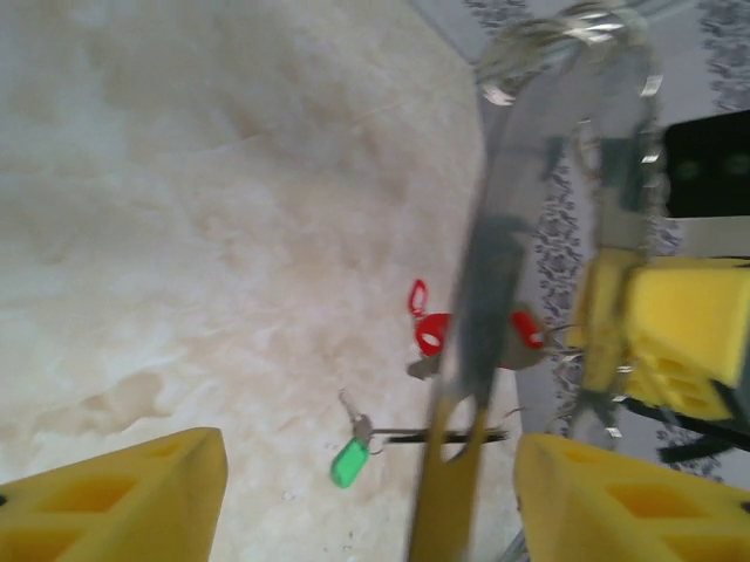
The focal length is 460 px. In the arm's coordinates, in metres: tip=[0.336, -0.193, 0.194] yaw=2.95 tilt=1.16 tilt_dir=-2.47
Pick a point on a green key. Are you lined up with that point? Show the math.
Green key: at (353, 457)
Where the gripper would land if it went straight down: (14, 439)
Error right in the picture ≈ 0.228 m
Error up in the picture ≈ -0.013 m
Picture right, in the arm's axes = (cos(yaw), sin(yaw)) = (cos(2.95), sin(2.95)) = (-0.982, 0.190)
Picture up, in the arm's axes = (-sin(yaw), cos(yaw)) = (-0.190, -0.982)
Move = error right × picture right + error up × picture up = 0.228 × (-0.982, 0.190) + (-0.013) × (-0.190, -0.982) = (-0.221, 0.056) m
Target = tip + move = (0.336, -0.193) + (-0.221, 0.056) = (0.115, -0.137) m
Distance to move = √((-0.221)² + 0.056²) = 0.228 m
Lined up (within 0.02 m)? 0.228 ≥ 0.02, so no
